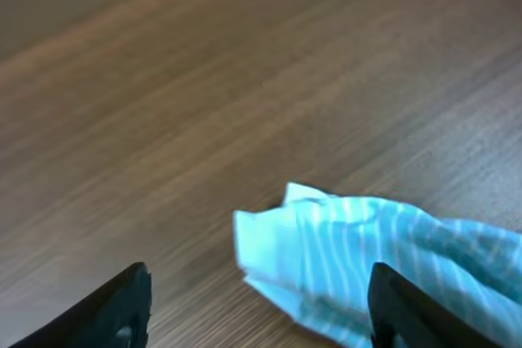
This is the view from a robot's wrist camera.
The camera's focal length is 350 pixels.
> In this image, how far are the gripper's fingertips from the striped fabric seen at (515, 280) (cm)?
16.0
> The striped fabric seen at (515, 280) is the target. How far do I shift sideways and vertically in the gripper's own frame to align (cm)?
right 13.3, then down 6.4
